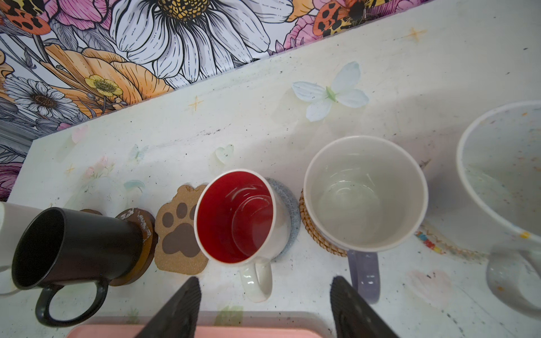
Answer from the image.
range to the paw coaster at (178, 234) from gripper tips - 22.7 cm
range to the red-lined mug at (237, 216) from gripper tips - 16.2 cm
range to the black mug at (76, 248) from gripper tips - 23.9 cm
range to the lavender mug at (365, 193) from gripper tips - 17.1 cm
